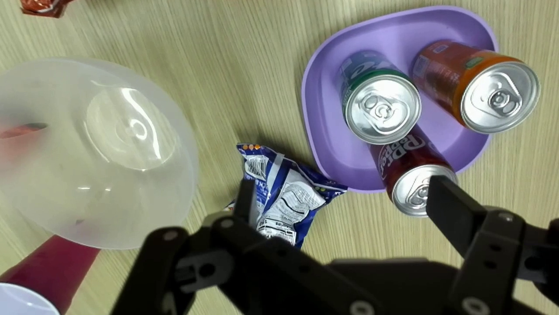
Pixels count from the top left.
Need the orange soda can located at (474, 85)'s length.
(1) 6.9 inches
(2) 4.5 inches
Answer:
(2)
Distance from the crumpled blue-and-white foil snack bag located at (288, 197) to the dark red Dr Pepper can located at (412, 168)?
(1) 5.0 inches
(2) 2.8 inches
(3) 0.9 inches
(4) 1.6 inches
Answer:
(1)
Is the orange soda can located at (474, 85) nearer to the camera than the shallow purple plastic tray, or the other way round?
(1) the orange soda can
(2) the shallow purple plastic tray
Answer:
(1)
Edge to edge, how wide is the orange soda can located at (474, 85)?
(1) 2.4 inches
(2) 3.4 inches
(3) 1.7 inches
(4) 1.2 inches
Answer:
(1)
